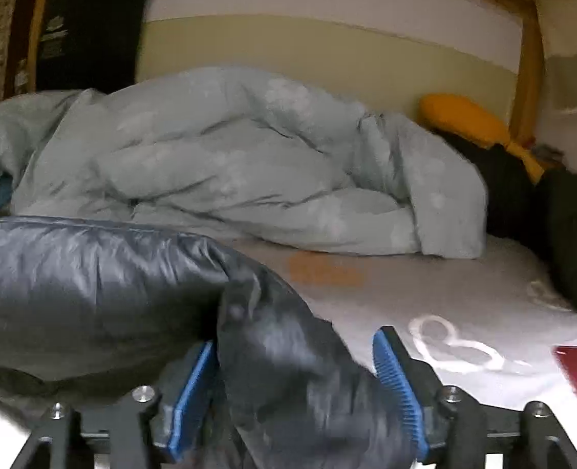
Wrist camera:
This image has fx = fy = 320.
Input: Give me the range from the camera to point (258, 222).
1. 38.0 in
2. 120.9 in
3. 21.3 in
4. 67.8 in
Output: 3
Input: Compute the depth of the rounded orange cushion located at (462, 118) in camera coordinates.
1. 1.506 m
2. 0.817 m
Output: 2
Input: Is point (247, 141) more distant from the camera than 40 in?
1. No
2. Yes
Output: 1
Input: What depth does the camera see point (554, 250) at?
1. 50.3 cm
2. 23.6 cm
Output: 1
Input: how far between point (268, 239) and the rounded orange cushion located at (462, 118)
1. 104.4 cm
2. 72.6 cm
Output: 2
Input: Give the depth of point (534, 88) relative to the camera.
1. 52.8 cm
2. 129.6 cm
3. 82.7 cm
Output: 3
